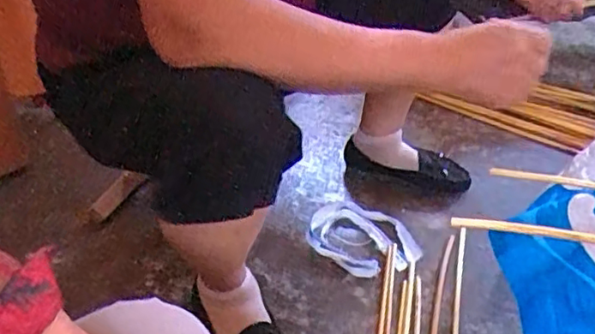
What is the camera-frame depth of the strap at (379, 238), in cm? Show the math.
Opposite edges: (312, 216), (419, 258)
Actual size across the line of sight: about 20.2 cm
Size in pixels = sqrt((419 - 312)^2 + (258 - 216)^2) = 115 px
Focal length: about 600 px
Depth = focal length * actual size / size in pixels = 600 * 20.2 / 115 = 105.4 cm
